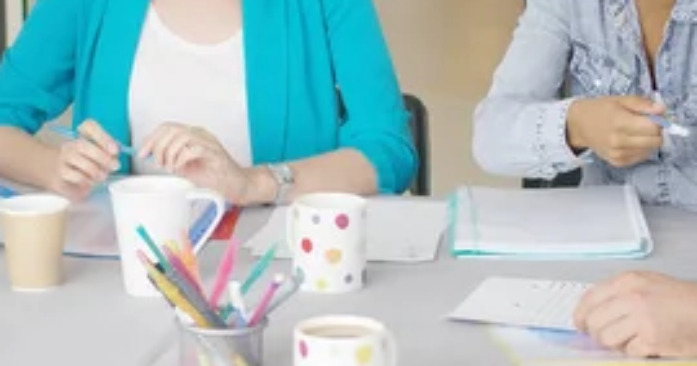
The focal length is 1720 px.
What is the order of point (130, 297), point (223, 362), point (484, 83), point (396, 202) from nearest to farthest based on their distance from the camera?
point (223, 362), point (130, 297), point (396, 202), point (484, 83)

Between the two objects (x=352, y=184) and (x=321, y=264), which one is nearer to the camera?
(x=321, y=264)

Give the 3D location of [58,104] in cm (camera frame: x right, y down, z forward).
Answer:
(-46, -13, 273)

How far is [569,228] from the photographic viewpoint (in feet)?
6.92

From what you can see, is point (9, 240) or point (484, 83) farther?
point (484, 83)

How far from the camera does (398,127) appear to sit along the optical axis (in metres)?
2.59

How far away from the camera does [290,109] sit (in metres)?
2.67

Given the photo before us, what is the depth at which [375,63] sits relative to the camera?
2641mm

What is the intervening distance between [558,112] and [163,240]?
0.70 meters

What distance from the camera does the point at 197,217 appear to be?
2.03m

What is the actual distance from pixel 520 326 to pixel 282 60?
3.22 feet

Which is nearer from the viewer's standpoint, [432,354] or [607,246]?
[432,354]

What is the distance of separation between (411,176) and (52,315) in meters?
0.90

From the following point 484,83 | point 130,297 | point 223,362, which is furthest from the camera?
point 484,83

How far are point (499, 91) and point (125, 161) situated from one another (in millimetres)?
567

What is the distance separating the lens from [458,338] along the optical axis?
1.74 meters

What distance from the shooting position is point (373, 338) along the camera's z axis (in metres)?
1.46

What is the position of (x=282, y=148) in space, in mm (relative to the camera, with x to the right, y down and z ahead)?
(-103, -55, 2689)

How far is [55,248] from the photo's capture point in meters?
1.92

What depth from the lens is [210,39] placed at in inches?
105

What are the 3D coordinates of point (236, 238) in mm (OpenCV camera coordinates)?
(-125, 62, 1921)

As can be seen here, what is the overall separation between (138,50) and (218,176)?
0.50 m

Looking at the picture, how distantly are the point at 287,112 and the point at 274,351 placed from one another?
40.2 inches
